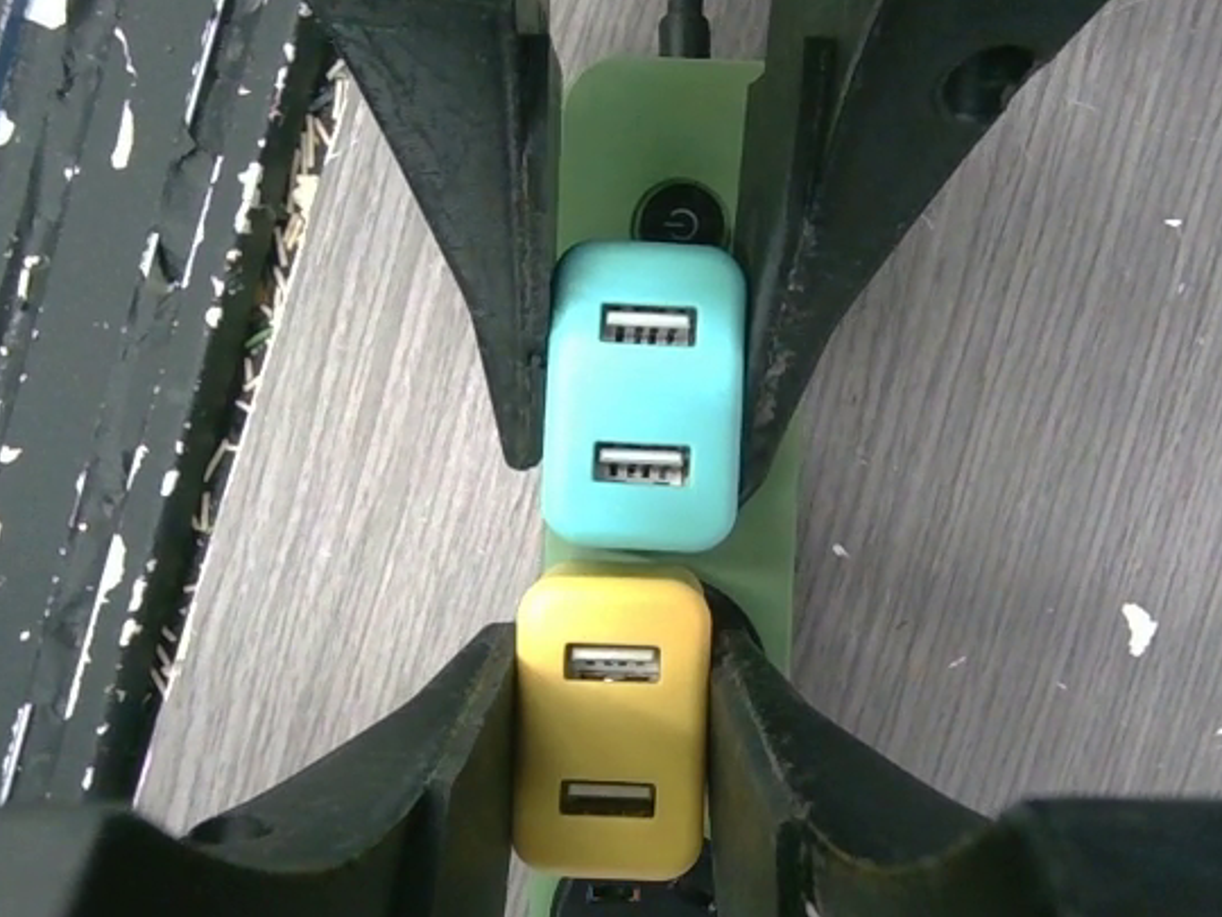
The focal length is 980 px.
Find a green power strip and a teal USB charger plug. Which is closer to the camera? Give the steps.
Green power strip: pixel (657, 109), depth ~ 17.3 cm
Teal USB charger plug: pixel (650, 297), depth ~ 12.5 cm
Depths: 12.5 < 17.3
Closer to the camera: teal USB charger plug
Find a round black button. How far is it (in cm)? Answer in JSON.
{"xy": [677, 218], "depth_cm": 17.3}
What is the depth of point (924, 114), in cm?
9.3
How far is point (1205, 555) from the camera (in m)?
0.20
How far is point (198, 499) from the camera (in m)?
0.21
